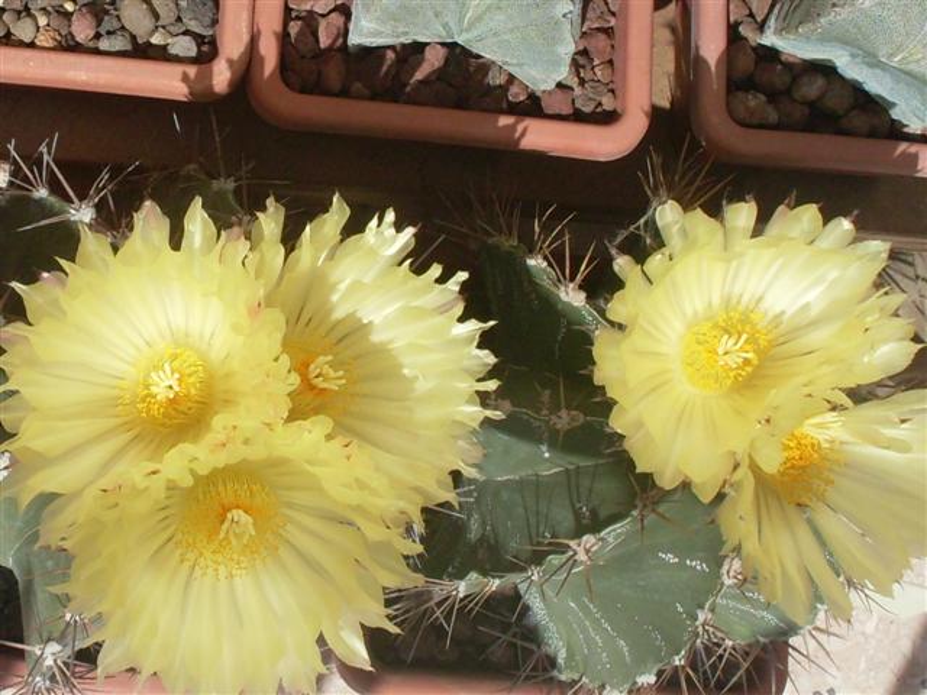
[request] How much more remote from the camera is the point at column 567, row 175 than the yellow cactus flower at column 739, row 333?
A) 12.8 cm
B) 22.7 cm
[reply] A
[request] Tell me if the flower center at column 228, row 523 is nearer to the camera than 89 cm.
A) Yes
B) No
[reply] A
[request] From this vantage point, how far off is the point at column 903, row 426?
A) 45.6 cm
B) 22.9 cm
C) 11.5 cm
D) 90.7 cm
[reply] A
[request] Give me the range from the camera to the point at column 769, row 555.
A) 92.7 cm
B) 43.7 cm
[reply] B
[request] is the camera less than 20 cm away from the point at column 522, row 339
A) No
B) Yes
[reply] A
